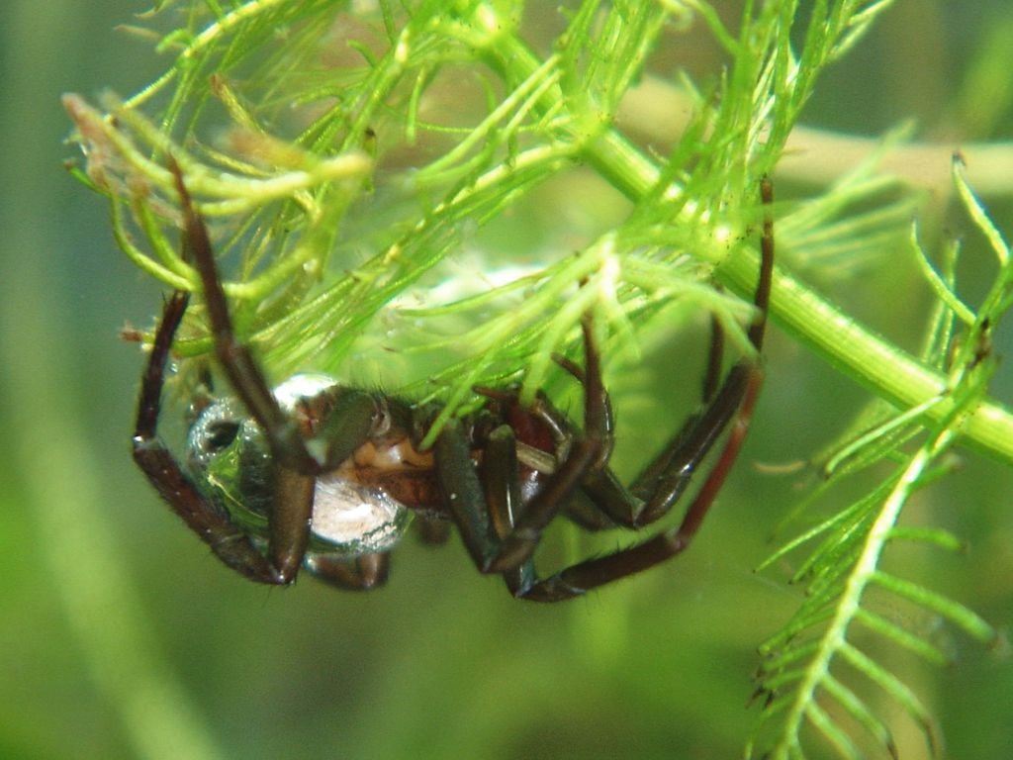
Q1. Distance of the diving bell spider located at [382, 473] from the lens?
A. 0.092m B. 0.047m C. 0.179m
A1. B

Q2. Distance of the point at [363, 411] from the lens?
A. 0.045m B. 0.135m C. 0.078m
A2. A

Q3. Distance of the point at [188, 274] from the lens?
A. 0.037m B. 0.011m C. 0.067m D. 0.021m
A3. A

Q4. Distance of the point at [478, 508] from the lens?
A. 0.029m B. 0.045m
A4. B

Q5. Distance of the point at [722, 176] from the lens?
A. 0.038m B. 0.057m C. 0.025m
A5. A

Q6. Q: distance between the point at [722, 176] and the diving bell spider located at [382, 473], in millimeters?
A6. 16mm

